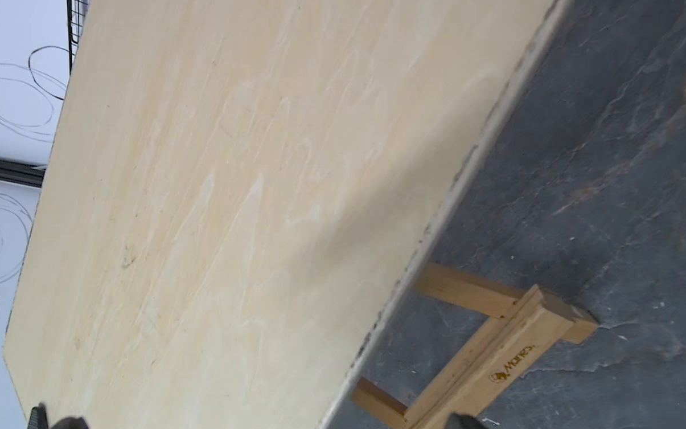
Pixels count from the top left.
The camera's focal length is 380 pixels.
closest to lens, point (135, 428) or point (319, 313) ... point (319, 313)
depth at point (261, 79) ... 14.7 cm
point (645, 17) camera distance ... 29.4 cm
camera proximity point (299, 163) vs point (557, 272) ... point (299, 163)
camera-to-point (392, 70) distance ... 11.7 cm
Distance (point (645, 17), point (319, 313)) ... 30.0 cm
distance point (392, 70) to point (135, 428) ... 20.0 cm
